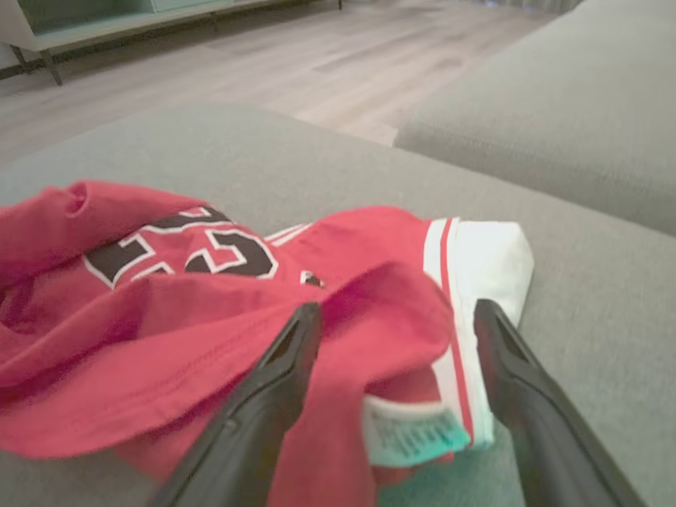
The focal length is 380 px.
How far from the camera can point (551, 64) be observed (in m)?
0.615

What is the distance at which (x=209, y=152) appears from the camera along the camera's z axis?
391mm

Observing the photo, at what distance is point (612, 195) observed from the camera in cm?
40.1

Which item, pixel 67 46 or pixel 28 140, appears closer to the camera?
pixel 28 140

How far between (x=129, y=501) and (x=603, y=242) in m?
0.310

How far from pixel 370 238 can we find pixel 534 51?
2.252 feet

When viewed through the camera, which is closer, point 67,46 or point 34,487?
point 34,487

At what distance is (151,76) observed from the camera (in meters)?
1.836

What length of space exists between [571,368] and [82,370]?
0.226 metres

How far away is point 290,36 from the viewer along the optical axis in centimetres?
232.7

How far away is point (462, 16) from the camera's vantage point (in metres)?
2.759

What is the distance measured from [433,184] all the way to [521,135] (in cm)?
22.7

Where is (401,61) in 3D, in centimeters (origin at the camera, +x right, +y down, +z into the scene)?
(31.4, -94.4, 191.1)

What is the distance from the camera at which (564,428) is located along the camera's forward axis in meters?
0.062

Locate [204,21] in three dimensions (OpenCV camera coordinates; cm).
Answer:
(-80.9, -142.3, 254.5)

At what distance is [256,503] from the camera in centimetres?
6.7

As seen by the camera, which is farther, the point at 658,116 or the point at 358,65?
the point at 358,65

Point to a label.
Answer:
[411, 437]
